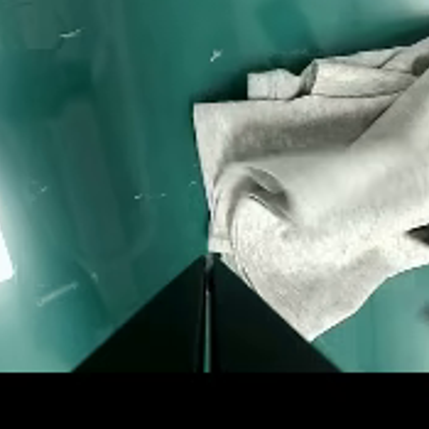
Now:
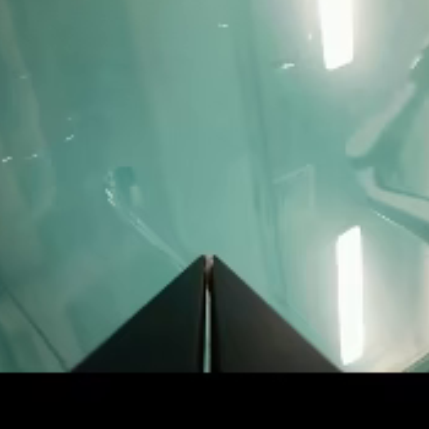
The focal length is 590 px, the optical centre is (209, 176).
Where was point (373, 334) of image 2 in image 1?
out of view
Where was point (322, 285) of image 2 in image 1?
[418, 355]
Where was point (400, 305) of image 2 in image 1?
out of view
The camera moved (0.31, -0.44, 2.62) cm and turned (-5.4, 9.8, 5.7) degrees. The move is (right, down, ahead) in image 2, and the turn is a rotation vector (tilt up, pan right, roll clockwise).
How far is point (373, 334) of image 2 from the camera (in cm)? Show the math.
In image 1: out of view, so can't triangulate
Depth ≈ 52.3 cm
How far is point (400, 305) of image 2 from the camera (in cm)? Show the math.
In image 1: out of view, so can't triangulate
Depth ≈ 52.6 cm
